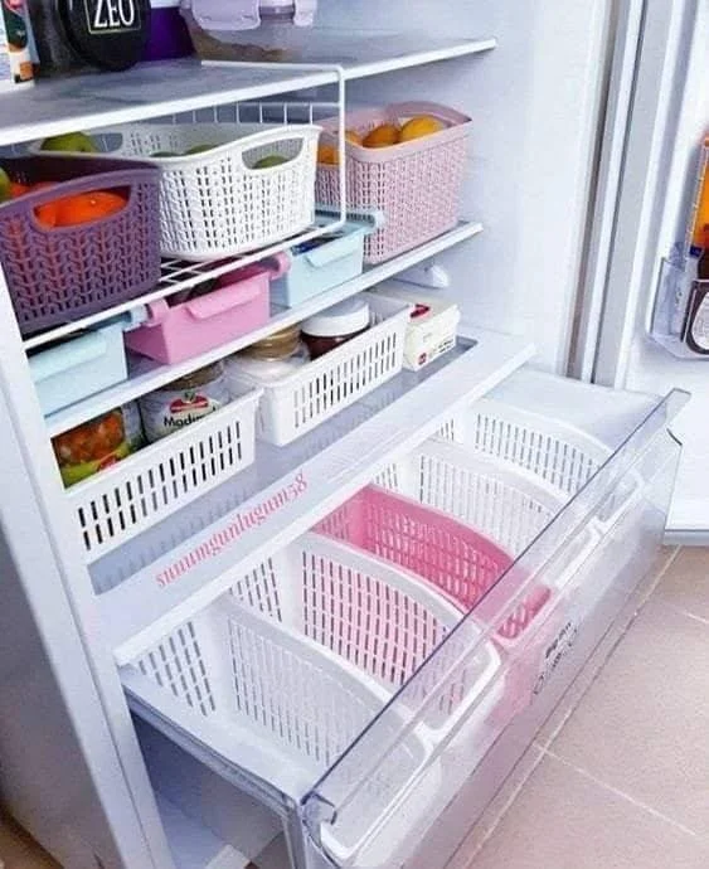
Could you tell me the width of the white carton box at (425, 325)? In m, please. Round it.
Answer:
0.07 m
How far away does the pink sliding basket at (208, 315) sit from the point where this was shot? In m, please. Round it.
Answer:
1.18 m
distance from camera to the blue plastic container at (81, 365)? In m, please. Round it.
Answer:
1.11 m
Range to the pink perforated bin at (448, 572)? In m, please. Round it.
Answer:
1.42 m
